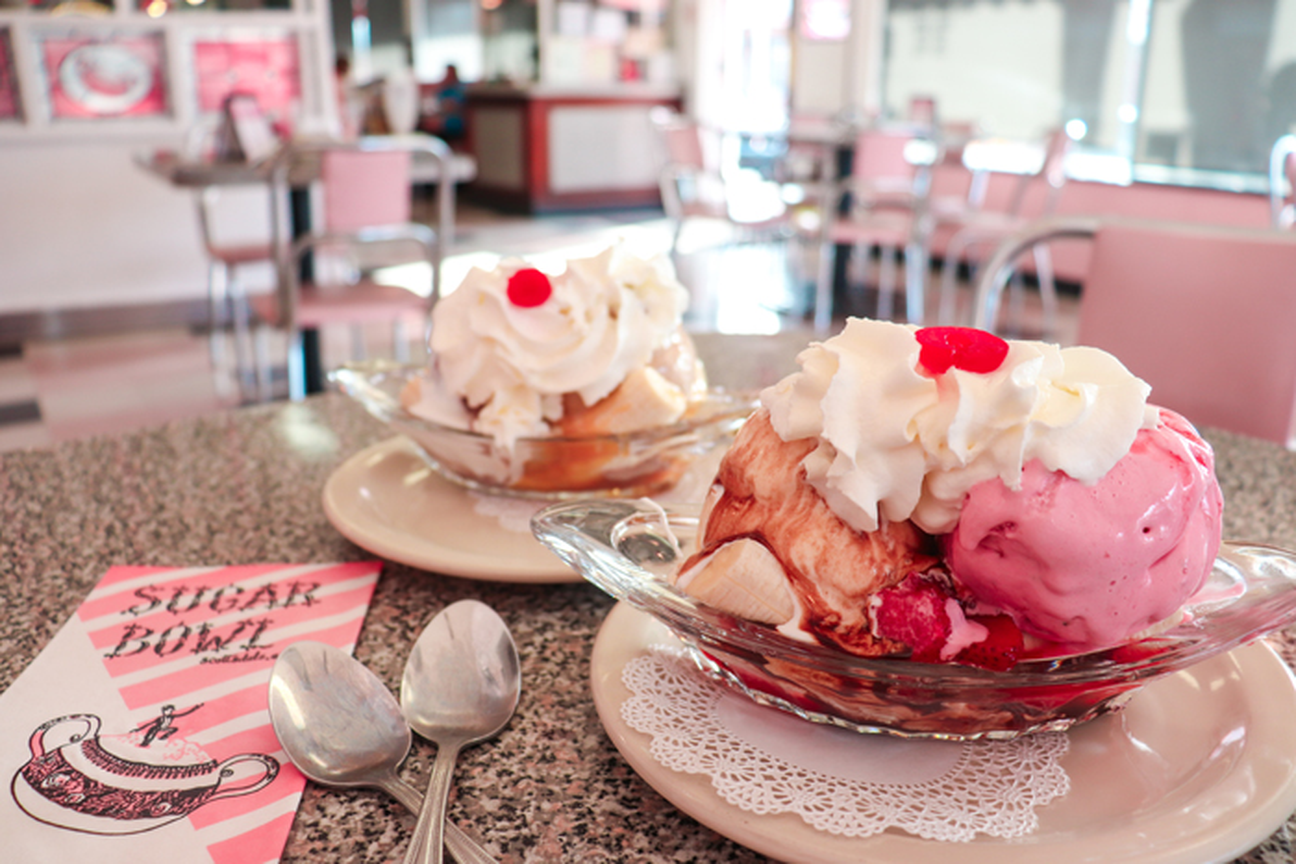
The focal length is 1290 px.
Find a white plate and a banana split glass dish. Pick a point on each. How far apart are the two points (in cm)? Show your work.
White plate: pixel (430, 520), depth: about 49.9 cm
Banana split glass dish: pixel (548, 454), depth: about 49.9 cm
Difference in the image plane: about 5.2 cm
Depth difference = 49.9 - 49.9 = 0.0 cm
Distance = sqrt(difference in the image plane^2 + depth difference^2) = sqrt(5.2^2 + 0.0^2) = 5.2 cm
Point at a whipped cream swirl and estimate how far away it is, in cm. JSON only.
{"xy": [950, 422], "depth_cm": 32.2}
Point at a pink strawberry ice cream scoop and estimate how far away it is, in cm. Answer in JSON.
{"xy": [1093, 539], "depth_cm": 31.5}
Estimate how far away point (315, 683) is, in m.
0.369
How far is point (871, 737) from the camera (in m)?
0.341
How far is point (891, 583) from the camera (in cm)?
32.8
